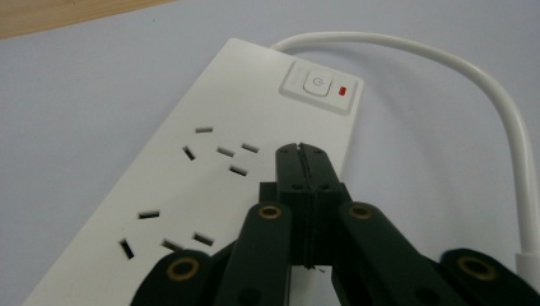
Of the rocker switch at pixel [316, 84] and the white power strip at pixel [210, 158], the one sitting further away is the rocker switch.
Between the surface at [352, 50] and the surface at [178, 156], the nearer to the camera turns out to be the surface at [178, 156].
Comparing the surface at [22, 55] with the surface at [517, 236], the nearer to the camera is the surface at [517, 236].
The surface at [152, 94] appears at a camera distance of 16.9 cm.
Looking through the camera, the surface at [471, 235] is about 13.7 cm away.
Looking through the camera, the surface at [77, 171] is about 13.9 cm away.
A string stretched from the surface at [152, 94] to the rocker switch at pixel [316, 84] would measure 10.0 cm.
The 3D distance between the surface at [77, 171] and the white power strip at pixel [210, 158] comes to 7.4 cm.
